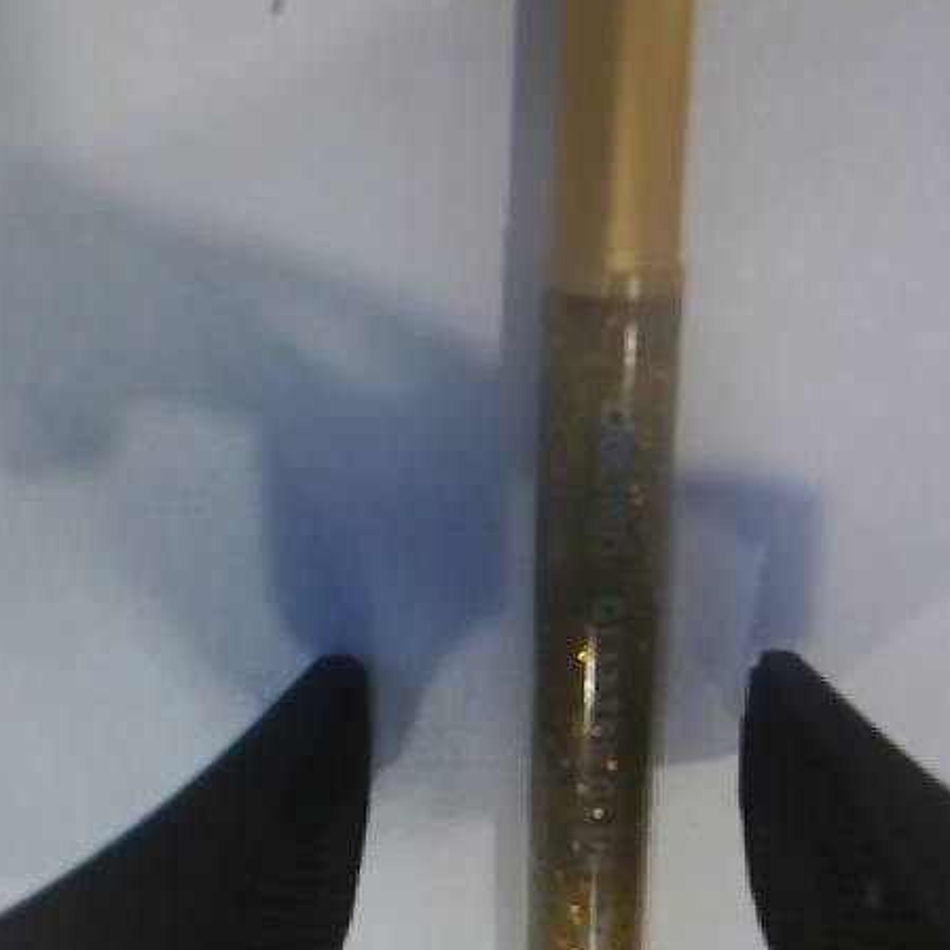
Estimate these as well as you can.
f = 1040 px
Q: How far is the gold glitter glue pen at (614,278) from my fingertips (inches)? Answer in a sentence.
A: The gold glitter glue pen at (614,278) is located 2.1 in from the end effector's fingertips.
